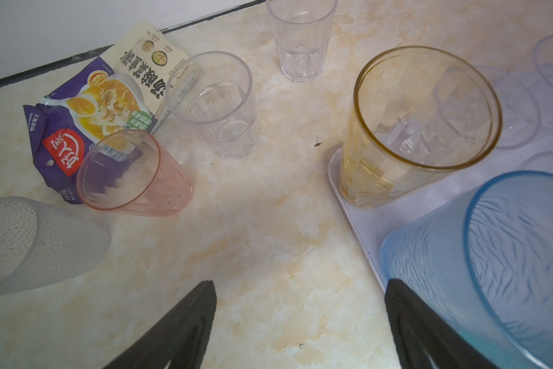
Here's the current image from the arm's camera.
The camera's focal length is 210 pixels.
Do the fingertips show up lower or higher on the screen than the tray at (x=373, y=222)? Lower.
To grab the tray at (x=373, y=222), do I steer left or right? Right.
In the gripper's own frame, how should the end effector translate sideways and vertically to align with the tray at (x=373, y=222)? 8.8 cm right; 6.2 cm down.
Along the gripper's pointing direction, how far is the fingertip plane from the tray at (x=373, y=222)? 12.5 cm.
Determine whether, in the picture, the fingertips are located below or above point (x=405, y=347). Above.
